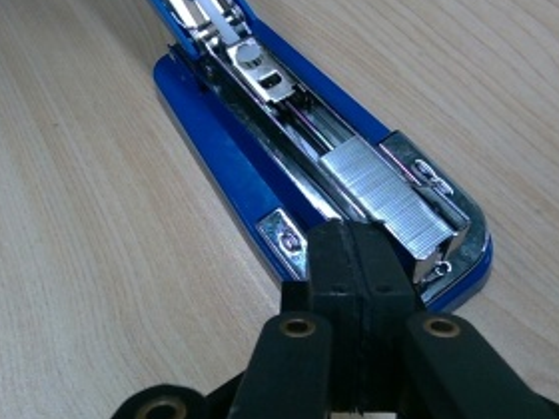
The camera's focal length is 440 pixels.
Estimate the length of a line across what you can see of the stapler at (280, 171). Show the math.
True span ≈ 5.5 cm
Edges: (238, 216), (351, 97)
Span in pixels = sqrt((351 - 238)^2 + (216 - 97)^2) = 164 px
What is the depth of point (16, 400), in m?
0.12
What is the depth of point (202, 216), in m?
0.14
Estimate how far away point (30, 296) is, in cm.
13.7
